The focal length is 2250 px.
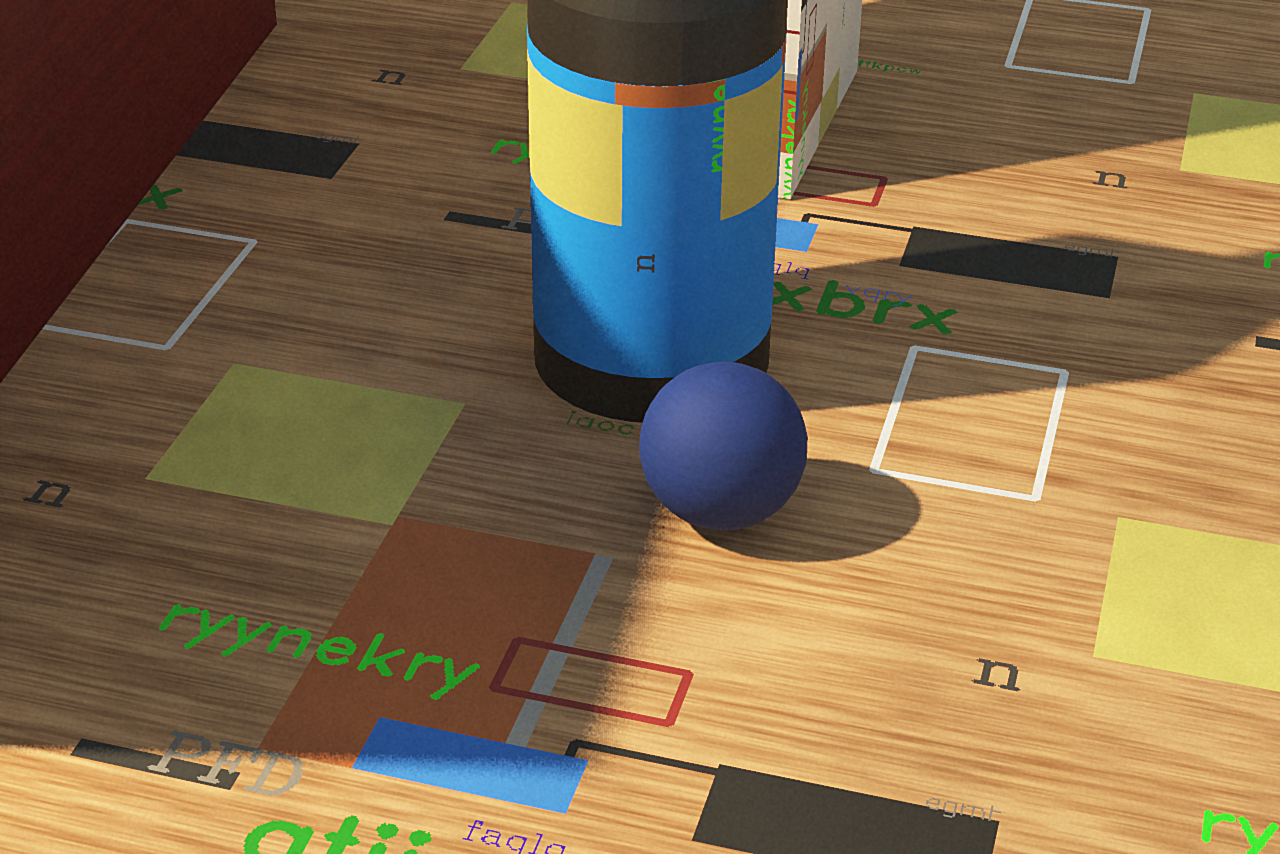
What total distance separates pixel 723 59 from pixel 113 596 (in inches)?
7.90

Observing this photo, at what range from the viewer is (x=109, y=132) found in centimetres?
68.2

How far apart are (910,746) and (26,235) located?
29.2 cm

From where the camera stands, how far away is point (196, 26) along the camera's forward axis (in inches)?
29.14

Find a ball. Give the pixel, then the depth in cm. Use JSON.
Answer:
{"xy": [723, 446], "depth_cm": 55.1}

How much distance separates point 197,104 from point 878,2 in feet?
0.841

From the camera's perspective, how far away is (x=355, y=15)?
0.823m

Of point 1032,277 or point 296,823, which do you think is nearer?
point 296,823

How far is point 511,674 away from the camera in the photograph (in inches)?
21.01

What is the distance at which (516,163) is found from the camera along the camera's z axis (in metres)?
0.735

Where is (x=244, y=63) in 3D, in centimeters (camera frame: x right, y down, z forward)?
(-13.8, -12.7, 78.9)

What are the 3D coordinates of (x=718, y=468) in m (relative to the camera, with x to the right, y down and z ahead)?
(0.019, 0.010, 0.552)

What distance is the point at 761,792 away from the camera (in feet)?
1.649

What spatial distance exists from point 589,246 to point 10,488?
16.4 cm

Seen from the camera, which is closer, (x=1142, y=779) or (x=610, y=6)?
(x=1142, y=779)

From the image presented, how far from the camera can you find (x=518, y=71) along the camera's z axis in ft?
2.586

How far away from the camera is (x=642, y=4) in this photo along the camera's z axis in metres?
0.547

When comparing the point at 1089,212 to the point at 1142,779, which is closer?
the point at 1142,779
